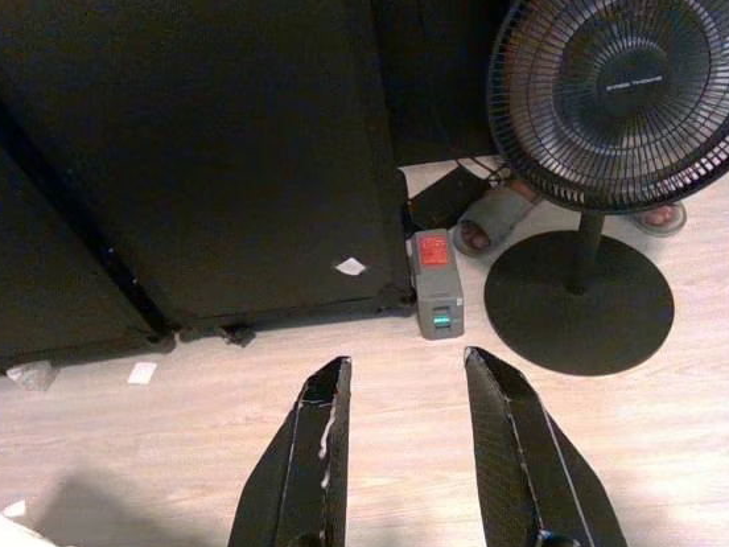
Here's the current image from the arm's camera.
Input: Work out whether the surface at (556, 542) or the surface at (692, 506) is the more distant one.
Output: the surface at (692, 506)
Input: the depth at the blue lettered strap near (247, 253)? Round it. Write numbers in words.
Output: blue lettered strap not visible
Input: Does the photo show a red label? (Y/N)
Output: Y
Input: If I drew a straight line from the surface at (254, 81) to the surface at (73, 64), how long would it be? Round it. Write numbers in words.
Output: twenty centimetres
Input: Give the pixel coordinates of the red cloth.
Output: no red cloth in view
